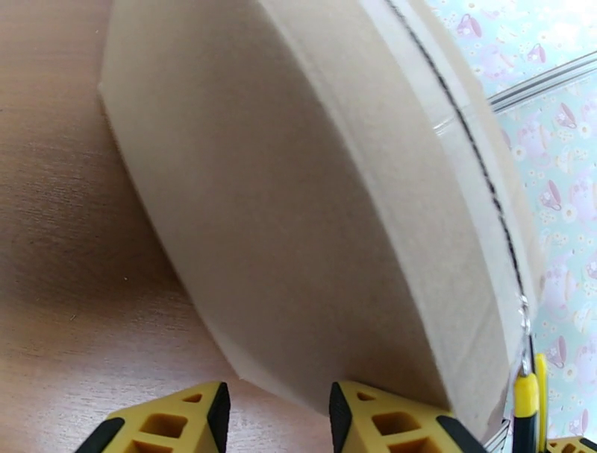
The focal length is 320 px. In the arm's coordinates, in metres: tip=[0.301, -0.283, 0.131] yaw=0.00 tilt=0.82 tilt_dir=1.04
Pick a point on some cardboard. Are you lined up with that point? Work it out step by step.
Cardboard: at (310, 147)
Where the gripper would land if it went straight down: (195, 341)
Offset right in the picture ≈ -0.019 m (measured parallel to the ground, though from here the point appears right of the landing spot)
Offset up in the picture ≈ 0.058 m
Picture right, in the arm's axes = (cos(yaw), sin(yaw)) = (cos(0.00), sin(0.00)) = (1.000, 0.000)
Picture up, in the arm's axes = (-sin(yaw), cos(yaw)) = (0.000, 1.000)
Move = offset right × picture right + offset up × picture up = -0.019 × (1.000, 0.000) + 0.058 × (0.000, 1.000) = (-0.019, 0.058) m
Goal = tip + move = (0.301, -0.283) + (-0.019, 0.058) = (0.282, -0.225) m
Distance to move = √((-0.019)² + 0.058²) = 0.061 m
Lined up (within 0.02 m)? 0.061 ≥ 0.02, so no
